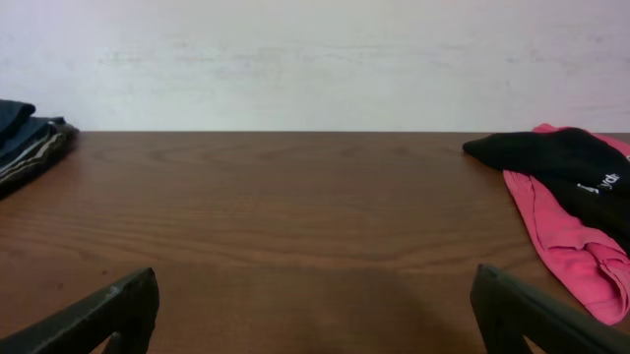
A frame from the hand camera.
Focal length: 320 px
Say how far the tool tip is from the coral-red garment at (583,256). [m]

0.336 meters.

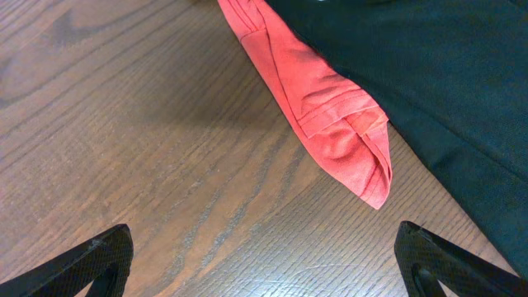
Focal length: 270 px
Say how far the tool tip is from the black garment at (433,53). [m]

0.228 meters.

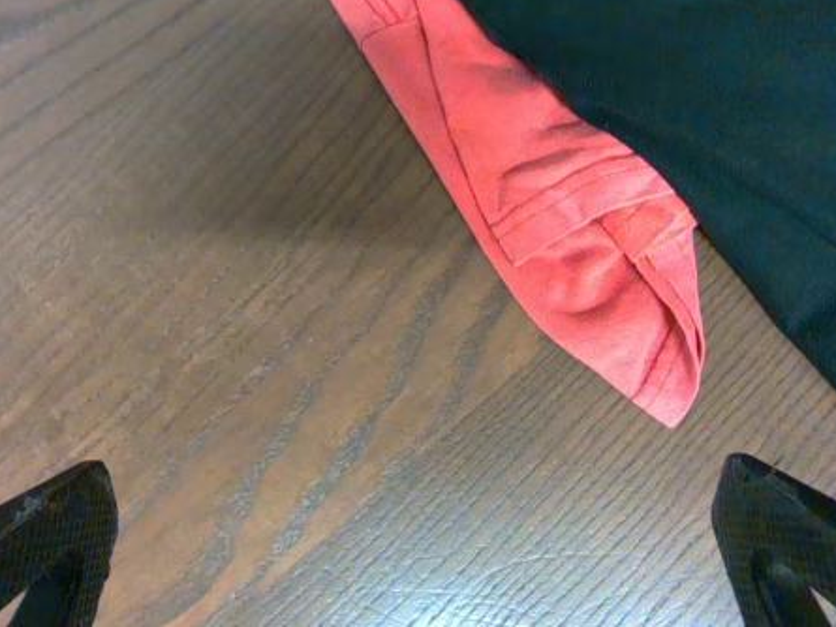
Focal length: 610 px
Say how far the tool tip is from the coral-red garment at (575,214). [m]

0.145 meters.

